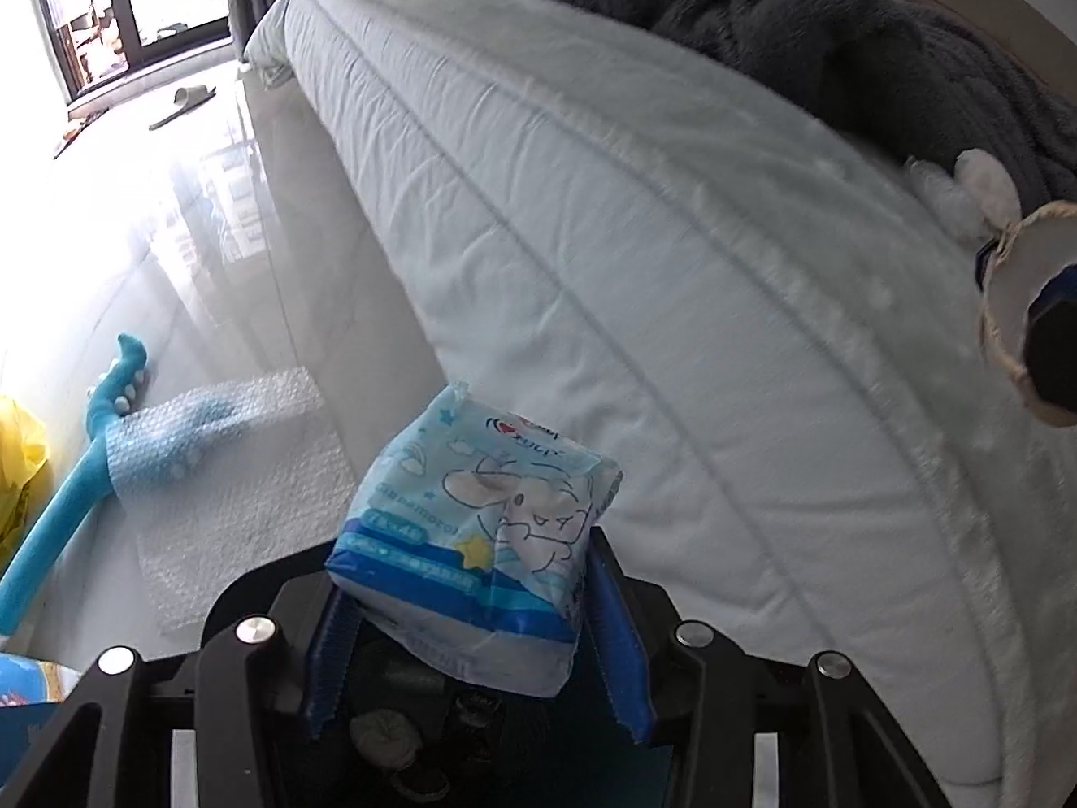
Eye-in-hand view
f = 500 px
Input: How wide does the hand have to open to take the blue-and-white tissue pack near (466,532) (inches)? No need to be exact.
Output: The blue-and-white tissue pack near (466,532): about 2 in.
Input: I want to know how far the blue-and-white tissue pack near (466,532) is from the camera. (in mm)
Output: 101 mm.
